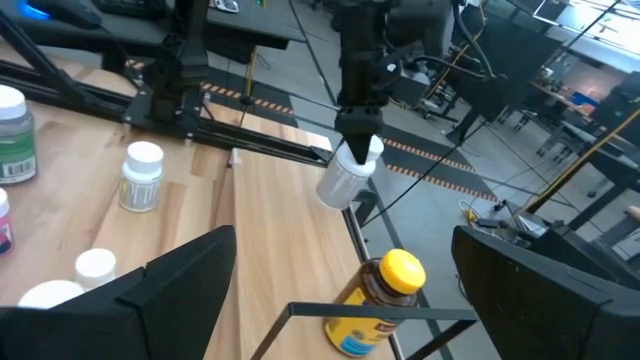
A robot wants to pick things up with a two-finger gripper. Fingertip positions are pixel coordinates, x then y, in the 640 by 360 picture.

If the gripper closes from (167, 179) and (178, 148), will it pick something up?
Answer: No

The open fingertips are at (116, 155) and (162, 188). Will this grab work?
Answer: Yes

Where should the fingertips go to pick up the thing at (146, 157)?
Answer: [[114, 166], [169, 173]]

